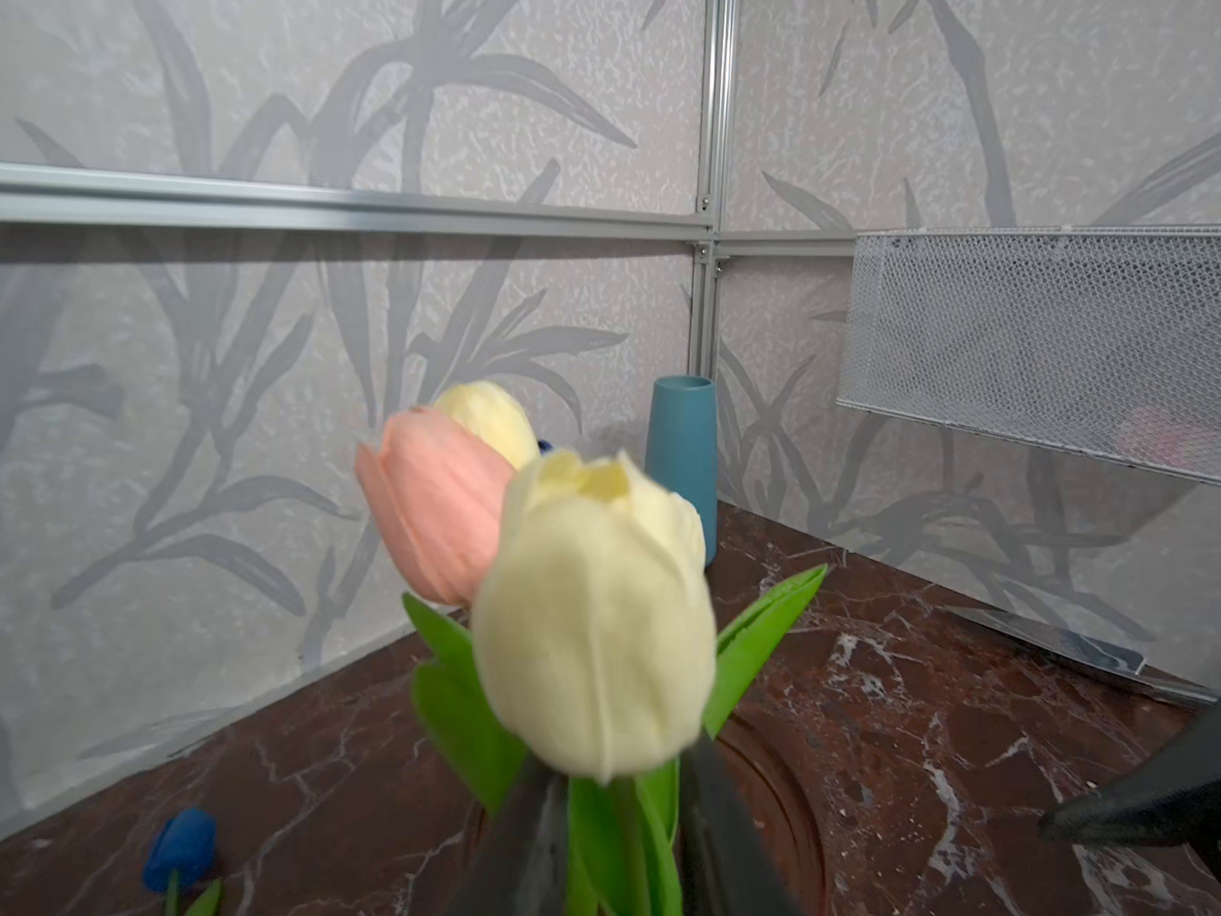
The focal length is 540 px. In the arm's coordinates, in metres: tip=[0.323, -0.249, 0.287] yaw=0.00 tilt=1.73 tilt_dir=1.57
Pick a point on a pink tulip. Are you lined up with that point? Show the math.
Pink tulip: at (436, 478)
Spot straight below the gripper: (617, 754)
Gap right in the image ≈ -0.039 m
Gap up in the image ≈ 0.034 m
Image right, in the arm's axes = (cos(yaw), sin(yaw)) = (cos(0.00), sin(0.00)) = (1.000, 0.000)
Image up, in the arm's axes = (-sin(yaw), cos(yaw)) = (0.000, 1.000)
Move = gap right × image right + gap up × image up = -0.039 × (1.000, 0.000) + 0.034 × (0.000, 1.000) = (-0.039, 0.034) m
Goal = tip + move = (0.323, -0.249) + (-0.039, 0.034) = (0.284, -0.215) m
Length of the move = √((-0.039)² + 0.034²) = 0.052 m
Lined up (within 0.02 m)? 0.052 ≥ 0.02, so no
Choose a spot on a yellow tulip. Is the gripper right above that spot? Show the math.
Yellow tulip: at (478, 405)
Spot straight below the gripper: (617, 754)
Gap right in the image ≈ -0.038 m
Gap up in the image ≈ 0.070 m
Image right, in the arm's axes = (cos(yaw), sin(yaw)) = (cos(0.00), sin(0.00)) = (1.000, 0.000)
Image up, in the arm's axes = (-sin(yaw), cos(yaw)) = (0.000, 1.000)
Move = gap right × image right + gap up × image up = -0.038 × (1.000, 0.000) + 0.070 × (0.000, 1.000) = (-0.038, 0.070) m
Goal = tip + move = (0.323, -0.249) + (-0.038, 0.070) = (0.285, -0.179) m
Length of the move = √((-0.038)² + 0.070²) = 0.080 m
Lined up (within 0.02 m)? 0.080 ≥ 0.02, so no
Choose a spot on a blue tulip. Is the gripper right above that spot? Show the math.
Blue tulip: at (181, 853)
Spot straight below the gripper: (617, 754)
Gap right in the image ≈ -0.268 m
Gap up in the image ≈ 0.171 m (as if seen from straight overhead; perspective puts the point's pixel below the landing spot)
Image right, in the arm's axes = (cos(yaw), sin(yaw)) = (cos(0.00), sin(0.00)) = (1.000, 0.000)
Image up, in the arm's axes = (-sin(yaw), cos(yaw)) = (0.000, 1.000)
Move = gap right × image right + gap up × image up = -0.268 × (1.000, 0.000) + 0.171 × (0.000, 1.000) = (-0.268, 0.171) m
Goal = tip + move = (0.323, -0.249) + (-0.268, 0.171) = (0.055, -0.078) m
Length of the move = √((-0.268)² + 0.171²) = 0.318 m
Lined up (within 0.02 m)? 0.318 ≥ 0.02, so no
